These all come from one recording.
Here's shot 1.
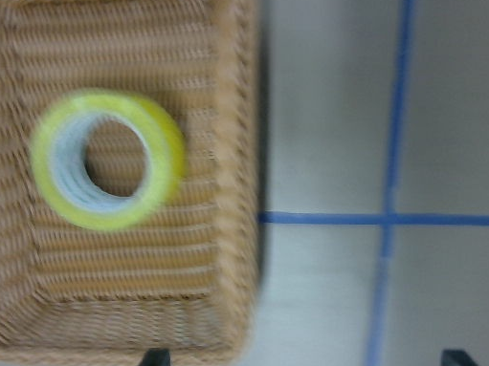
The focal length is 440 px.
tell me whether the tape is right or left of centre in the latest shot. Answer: left
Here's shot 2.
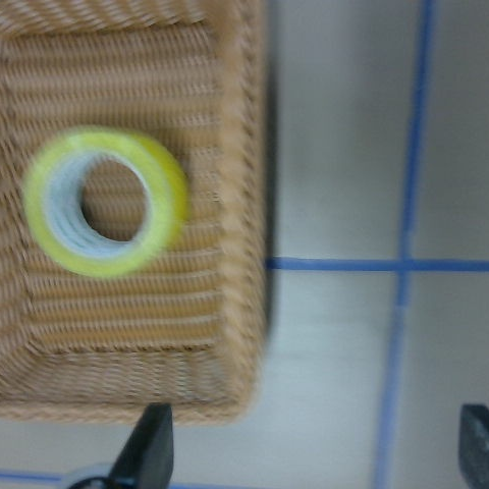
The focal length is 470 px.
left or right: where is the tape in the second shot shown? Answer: left
